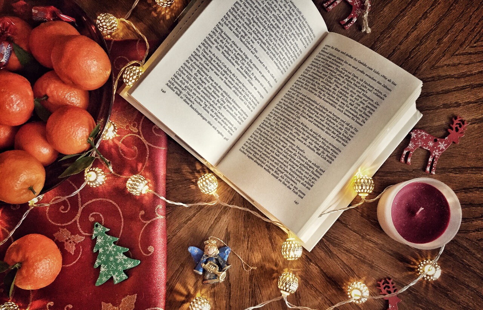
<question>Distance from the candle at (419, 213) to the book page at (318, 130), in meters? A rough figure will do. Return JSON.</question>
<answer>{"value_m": 0.13}</answer>
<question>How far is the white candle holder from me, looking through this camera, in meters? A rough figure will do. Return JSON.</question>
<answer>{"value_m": 0.42}</answer>
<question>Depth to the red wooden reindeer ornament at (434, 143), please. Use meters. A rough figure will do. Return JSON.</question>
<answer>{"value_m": 0.44}</answer>
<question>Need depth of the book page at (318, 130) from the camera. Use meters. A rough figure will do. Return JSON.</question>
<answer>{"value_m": 0.43}</answer>
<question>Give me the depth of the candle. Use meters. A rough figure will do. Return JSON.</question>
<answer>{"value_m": 0.43}</answer>
